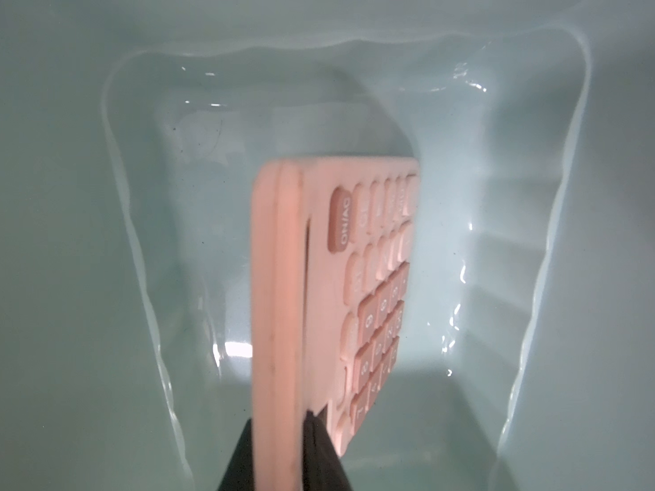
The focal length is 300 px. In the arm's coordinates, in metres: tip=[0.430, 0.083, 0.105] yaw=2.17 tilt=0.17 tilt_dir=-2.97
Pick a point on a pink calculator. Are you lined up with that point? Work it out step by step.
Pink calculator: at (331, 208)
Spot straight below the gripper: (278, 303)
Error right in the image ≈ 0.010 m
Error up in the image ≈ 0.067 m
Image right, in the arm's axes = (cos(yaw), sin(yaw)) = (cos(2.17), sin(2.17)) = (-0.564, 0.826)
Image up, in the arm's axes = (-sin(yaw), cos(yaw)) = (-0.826, -0.564)
Move = error right × image right + error up × image up = 0.010 × (-0.564, 0.826) + 0.067 × (-0.826, -0.564) = (-0.061, -0.030) m
New position = tip + move = (0.430, 0.083) + (-0.061, -0.030) = (0.369, 0.053) m
Length of the move = √((-0.061)² + (-0.030)²) = 0.068 m
Lined up (within 0.02 m)? 0.068 ≥ 0.02, so no
